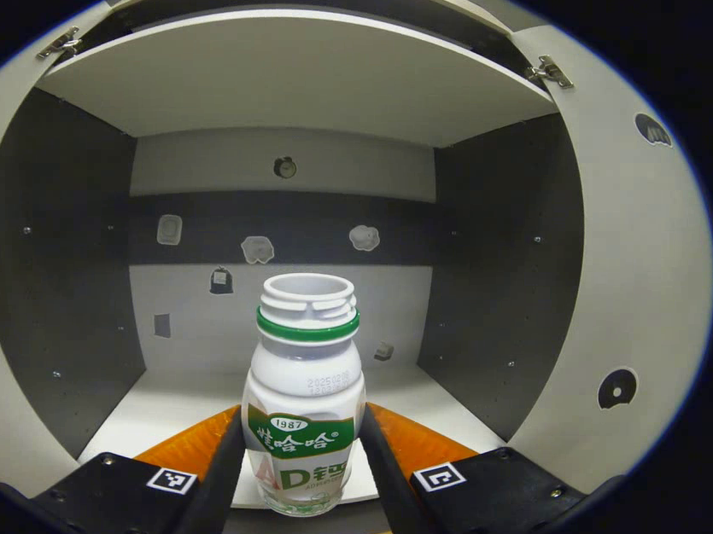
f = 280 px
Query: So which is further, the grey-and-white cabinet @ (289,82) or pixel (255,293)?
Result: The farther one is pixel (255,293).
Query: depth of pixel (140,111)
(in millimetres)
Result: Around 207 mm.
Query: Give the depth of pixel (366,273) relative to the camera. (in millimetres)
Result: About 432 mm.
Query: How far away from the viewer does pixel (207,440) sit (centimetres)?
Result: Somewhere near 8.0 cm.
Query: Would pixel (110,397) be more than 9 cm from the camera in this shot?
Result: yes
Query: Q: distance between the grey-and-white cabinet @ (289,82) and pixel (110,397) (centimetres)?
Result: Best guess: 49.2 cm.
